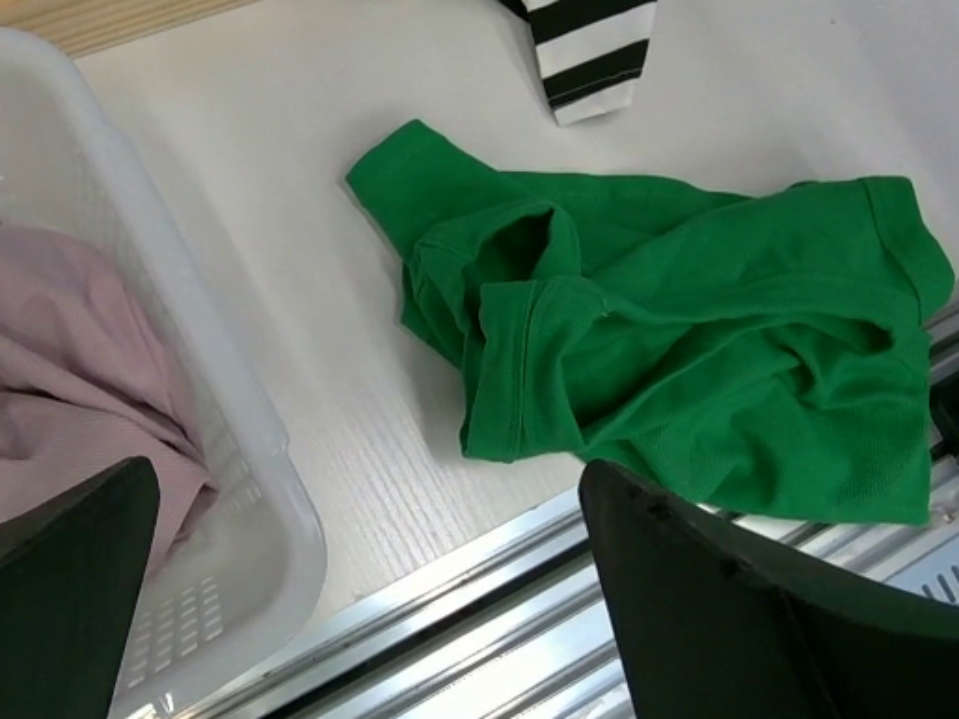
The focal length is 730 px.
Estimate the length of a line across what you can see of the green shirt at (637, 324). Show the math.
Physical span: about 29.8 cm
Endpoints: (404, 297), (928, 358)
Apparent span = sqrt((928 - 404)^2 + (358 - 297)^2) = 528 px
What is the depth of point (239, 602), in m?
0.279
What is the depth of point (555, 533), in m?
0.384
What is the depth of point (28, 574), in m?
0.095
